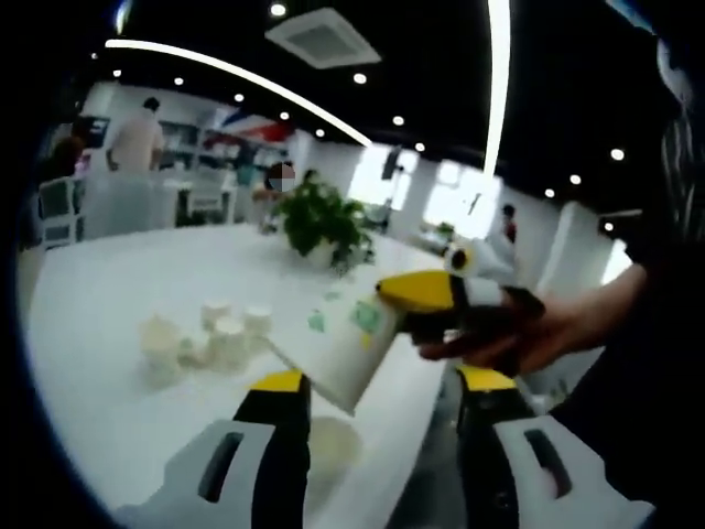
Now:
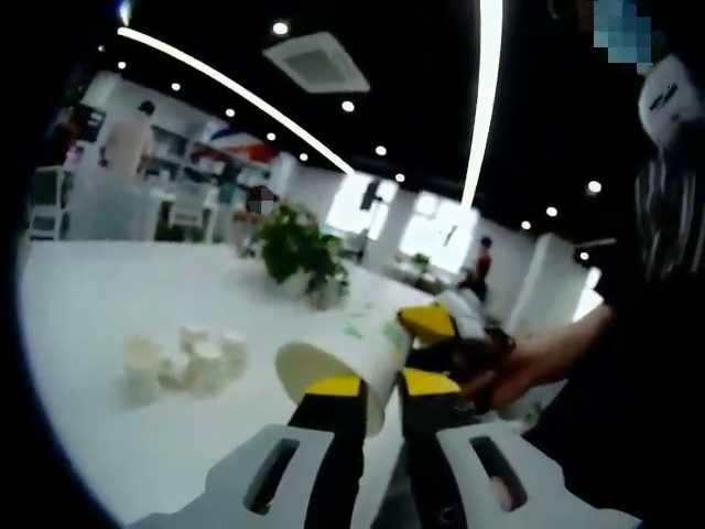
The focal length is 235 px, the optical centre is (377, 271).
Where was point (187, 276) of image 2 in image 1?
[209, 256]
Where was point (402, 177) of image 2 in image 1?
[422, 147]
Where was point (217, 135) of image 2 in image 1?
[228, 120]
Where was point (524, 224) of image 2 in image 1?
[548, 192]
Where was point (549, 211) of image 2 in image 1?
[572, 178]
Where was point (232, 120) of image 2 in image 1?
[242, 105]
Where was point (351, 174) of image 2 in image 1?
[370, 146]
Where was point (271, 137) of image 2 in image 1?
[284, 116]
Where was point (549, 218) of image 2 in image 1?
[573, 186]
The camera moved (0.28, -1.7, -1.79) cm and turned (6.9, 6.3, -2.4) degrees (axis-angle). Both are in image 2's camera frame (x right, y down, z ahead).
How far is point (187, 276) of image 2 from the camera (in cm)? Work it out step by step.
Same point in image 1: (209, 256)
Lens distortion: too large to triangulate
Estimated depth: about 61.8 cm
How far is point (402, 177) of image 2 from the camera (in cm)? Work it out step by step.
Same point in image 1: (422, 147)
Lens distortion: too large to triangulate
Estimated depth: about 534.1 cm
